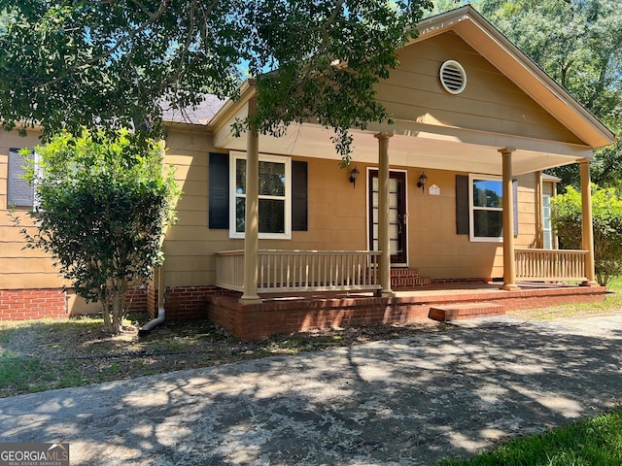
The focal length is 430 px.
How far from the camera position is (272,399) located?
145 inches

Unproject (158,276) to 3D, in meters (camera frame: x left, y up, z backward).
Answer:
(2.63, -0.75, -7.39)

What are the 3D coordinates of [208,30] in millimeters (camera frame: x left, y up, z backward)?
(1166, 2304, -4855)

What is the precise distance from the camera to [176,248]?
7.58 m

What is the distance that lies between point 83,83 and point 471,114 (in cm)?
640

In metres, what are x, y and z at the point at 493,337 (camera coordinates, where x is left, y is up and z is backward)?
(-2.50, -1.43, -5.85)

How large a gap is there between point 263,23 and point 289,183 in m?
3.70

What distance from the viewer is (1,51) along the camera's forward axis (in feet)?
12.2

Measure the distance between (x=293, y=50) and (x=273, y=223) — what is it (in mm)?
3927

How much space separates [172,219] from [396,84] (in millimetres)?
4290

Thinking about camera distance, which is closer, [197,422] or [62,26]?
[197,422]

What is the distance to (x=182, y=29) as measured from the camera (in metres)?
5.07

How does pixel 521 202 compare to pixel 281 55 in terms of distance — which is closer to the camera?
pixel 281 55

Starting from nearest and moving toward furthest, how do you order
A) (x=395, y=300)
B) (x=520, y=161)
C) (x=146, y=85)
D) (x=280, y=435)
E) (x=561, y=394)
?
(x=280, y=435) → (x=561, y=394) → (x=146, y=85) → (x=395, y=300) → (x=520, y=161)

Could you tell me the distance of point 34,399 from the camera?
3.79 meters

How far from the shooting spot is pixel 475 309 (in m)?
7.18

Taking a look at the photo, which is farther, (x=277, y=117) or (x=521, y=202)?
(x=521, y=202)

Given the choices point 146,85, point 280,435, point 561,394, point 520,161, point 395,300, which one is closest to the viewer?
point 280,435

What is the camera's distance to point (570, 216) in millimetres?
10953

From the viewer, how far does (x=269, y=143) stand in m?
7.68

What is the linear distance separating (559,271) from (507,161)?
2.72 metres

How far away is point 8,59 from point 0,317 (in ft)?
17.3

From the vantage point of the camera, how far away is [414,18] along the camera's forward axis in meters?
4.95
